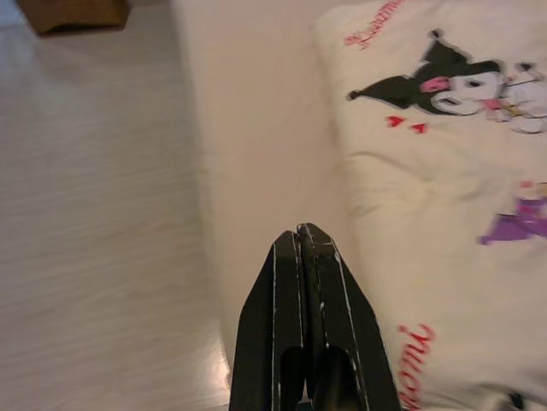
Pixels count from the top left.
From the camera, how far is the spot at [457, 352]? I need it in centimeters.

Looks like 34.7 cm.

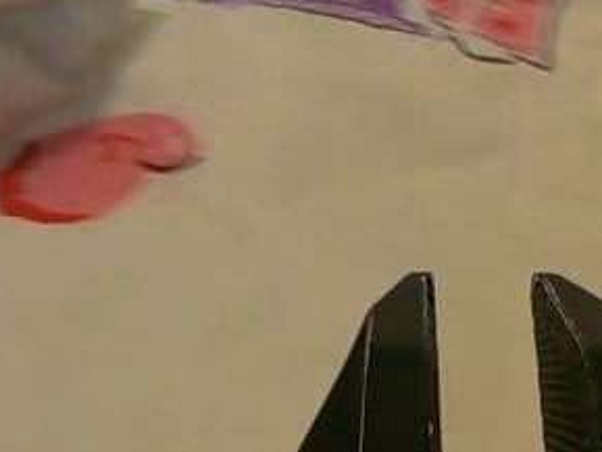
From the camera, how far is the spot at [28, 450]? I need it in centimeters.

Looks like 23.7 cm.

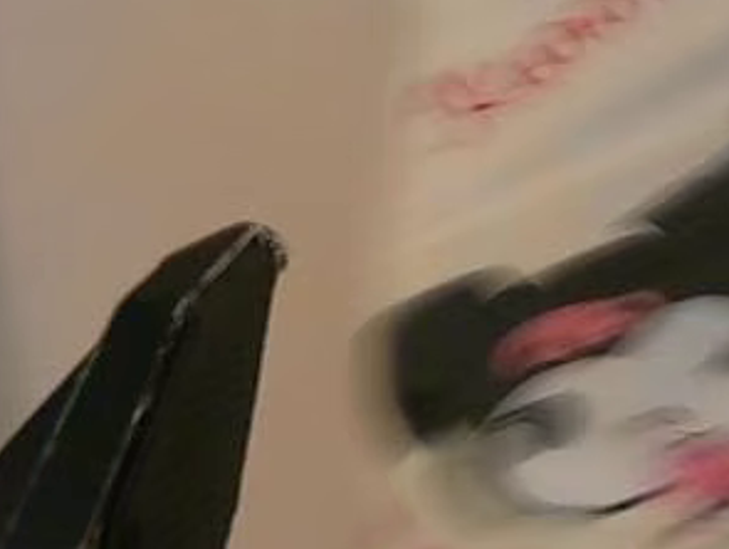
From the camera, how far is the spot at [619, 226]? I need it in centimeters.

Looks like 35.6 cm.

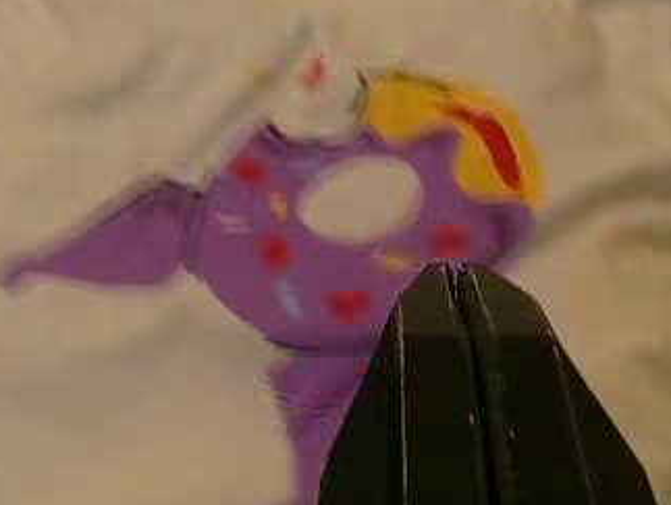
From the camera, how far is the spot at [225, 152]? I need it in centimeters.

Looks like 24.5 cm.

